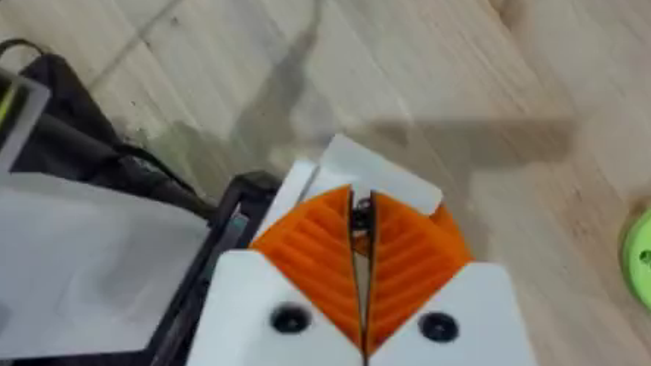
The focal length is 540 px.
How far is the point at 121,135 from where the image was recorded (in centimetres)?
42.9

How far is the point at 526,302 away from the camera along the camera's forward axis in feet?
1.318

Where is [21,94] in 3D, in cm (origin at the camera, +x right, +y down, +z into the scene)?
(-7.5, -2.2, 13.7)

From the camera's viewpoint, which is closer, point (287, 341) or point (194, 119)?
point (287, 341)

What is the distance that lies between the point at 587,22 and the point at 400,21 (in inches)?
5.25

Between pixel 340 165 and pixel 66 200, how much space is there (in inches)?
4.00

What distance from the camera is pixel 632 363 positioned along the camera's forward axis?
1.301 ft

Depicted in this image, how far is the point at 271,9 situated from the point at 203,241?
0.236m

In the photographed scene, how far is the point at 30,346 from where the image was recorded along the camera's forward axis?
0.584 feet

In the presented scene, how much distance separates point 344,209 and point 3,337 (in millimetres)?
112

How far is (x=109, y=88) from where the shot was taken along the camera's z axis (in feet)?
1.396

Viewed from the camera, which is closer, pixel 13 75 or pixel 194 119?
pixel 13 75

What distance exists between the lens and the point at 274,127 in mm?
412

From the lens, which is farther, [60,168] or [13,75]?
[60,168]

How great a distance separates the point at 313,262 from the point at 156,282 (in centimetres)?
8.1

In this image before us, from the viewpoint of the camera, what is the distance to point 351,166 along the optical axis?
22.2 cm

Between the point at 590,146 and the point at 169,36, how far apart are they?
0.325m

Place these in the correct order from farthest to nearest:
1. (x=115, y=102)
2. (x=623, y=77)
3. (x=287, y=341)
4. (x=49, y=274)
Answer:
(x=115, y=102), (x=623, y=77), (x=49, y=274), (x=287, y=341)

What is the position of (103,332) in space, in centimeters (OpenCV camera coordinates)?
(-8.0, 5.4, 19.9)

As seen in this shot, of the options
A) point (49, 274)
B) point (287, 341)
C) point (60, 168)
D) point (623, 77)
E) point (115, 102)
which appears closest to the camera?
point (287, 341)

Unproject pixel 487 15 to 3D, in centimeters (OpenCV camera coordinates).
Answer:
(11.7, -12.2, 38.1)

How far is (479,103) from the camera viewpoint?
0.389m

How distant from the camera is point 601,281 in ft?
1.288
